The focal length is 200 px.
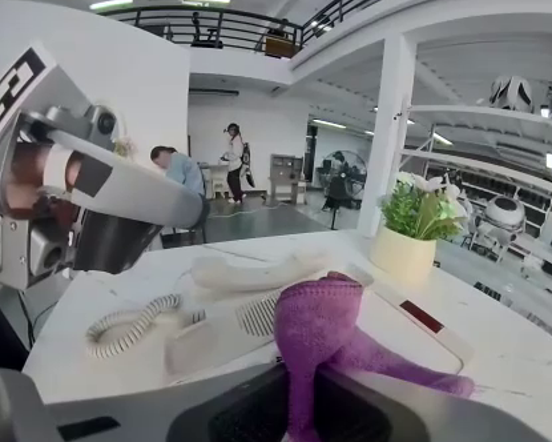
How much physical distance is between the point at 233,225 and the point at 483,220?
304.4 cm

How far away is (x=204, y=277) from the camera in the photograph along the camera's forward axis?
0.788 ft

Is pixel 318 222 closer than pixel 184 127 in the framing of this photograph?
No

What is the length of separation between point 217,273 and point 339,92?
485.5cm

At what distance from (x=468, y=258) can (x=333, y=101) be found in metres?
4.335

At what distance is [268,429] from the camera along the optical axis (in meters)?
0.062

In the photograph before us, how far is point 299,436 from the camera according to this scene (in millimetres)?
71

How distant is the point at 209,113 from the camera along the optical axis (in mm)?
4090

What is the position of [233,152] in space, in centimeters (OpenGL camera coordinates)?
(-93.8, 150.8, -446.1)

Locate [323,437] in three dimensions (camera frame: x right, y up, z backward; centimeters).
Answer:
(2.1, -10.9, -6.4)

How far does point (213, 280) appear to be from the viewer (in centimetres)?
24.4

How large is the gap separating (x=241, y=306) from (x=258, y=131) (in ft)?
15.826

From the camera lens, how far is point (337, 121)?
15.643 feet

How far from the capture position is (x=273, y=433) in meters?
0.064

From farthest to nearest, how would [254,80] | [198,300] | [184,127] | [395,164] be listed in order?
[254,80]
[184,127]
[395,164]
[198,300]

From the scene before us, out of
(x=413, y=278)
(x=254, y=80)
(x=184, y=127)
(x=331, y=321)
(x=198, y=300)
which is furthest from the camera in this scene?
(x=254, y=80)

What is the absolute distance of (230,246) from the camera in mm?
428

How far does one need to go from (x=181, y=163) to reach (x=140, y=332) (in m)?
1.864

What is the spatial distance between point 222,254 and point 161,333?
8.42 inches

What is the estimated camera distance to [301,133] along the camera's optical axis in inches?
188.31

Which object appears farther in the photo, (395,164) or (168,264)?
(395,164)

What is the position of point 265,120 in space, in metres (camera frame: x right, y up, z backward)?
(-0.272, 2.259, -4.474)

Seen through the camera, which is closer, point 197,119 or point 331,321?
point 331,321
